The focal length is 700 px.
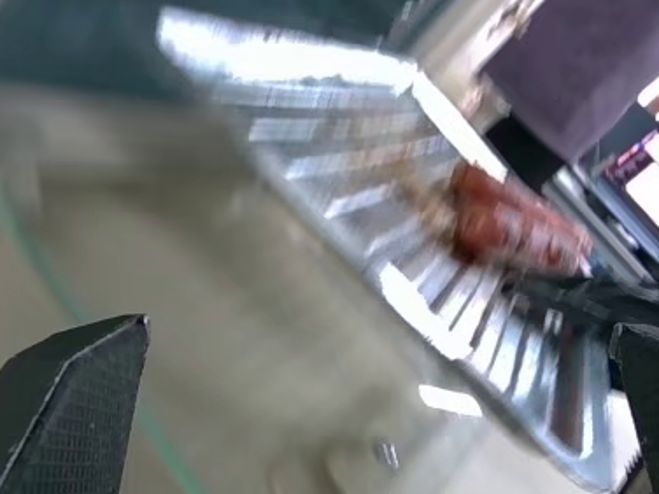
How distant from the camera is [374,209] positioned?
216mm

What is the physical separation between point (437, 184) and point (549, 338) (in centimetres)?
7.2

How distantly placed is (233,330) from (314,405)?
4.0 cm

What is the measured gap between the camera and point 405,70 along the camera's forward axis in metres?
0.336

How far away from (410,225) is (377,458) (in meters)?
0.090

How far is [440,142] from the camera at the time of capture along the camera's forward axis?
0.302m

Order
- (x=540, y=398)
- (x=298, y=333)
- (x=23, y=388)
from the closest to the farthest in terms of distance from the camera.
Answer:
1. (x=23, y=388)
2. (x=540, y=398)
3. (x=298, y=333)

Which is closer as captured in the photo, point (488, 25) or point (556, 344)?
point (556, 344)

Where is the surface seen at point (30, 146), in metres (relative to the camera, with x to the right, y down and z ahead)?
(-0.094, -0.032, 0.221)

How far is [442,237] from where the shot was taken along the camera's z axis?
0.779 ft

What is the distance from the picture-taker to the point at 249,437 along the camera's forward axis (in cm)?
21.6

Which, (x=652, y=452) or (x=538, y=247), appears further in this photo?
(x=538, y=247)

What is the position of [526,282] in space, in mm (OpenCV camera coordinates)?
(71, 13, 247)

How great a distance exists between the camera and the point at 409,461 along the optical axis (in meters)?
0.263

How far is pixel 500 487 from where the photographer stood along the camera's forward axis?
0.294m

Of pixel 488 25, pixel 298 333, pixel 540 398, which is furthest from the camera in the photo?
pixel 488 25

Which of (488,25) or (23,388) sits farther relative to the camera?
(488,25)

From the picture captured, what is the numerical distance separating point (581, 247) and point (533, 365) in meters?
0.084

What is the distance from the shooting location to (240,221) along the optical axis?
0.285 m

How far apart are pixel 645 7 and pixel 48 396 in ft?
3.348

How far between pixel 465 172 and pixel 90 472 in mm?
220

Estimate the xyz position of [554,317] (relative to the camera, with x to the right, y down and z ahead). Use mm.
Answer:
(79, 25, 242)

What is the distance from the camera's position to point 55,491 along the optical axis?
69 millimetres
